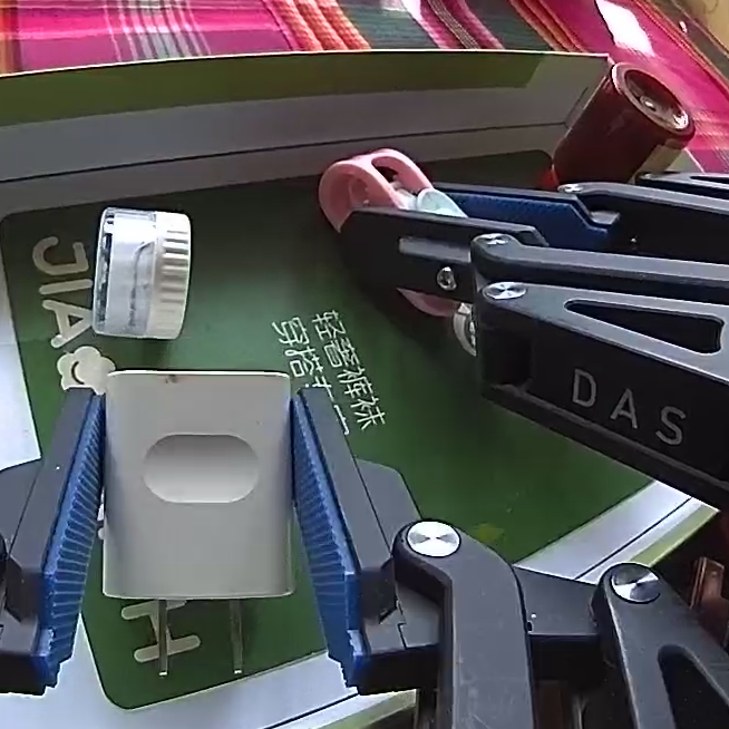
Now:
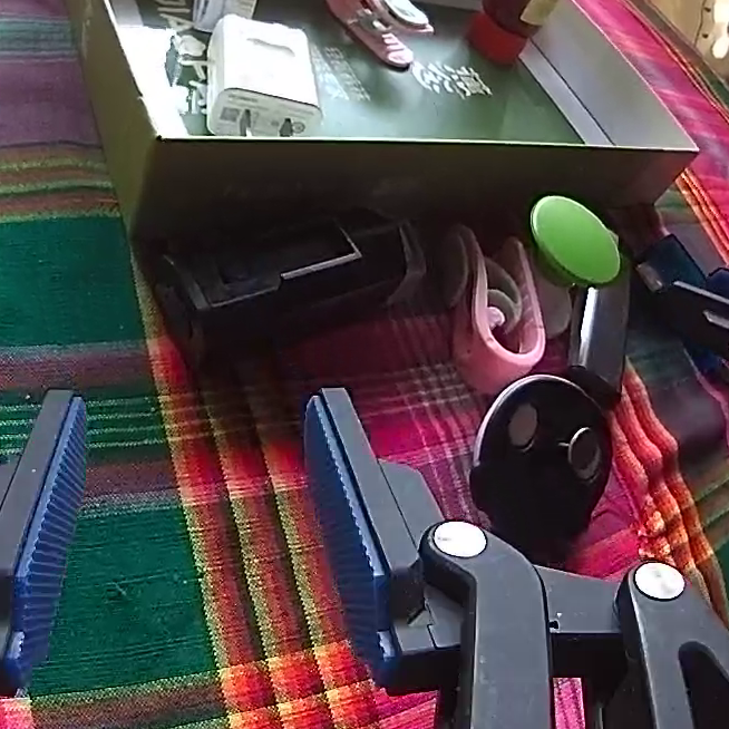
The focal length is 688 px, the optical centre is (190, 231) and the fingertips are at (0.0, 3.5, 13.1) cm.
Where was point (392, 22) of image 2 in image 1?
[427, 236]
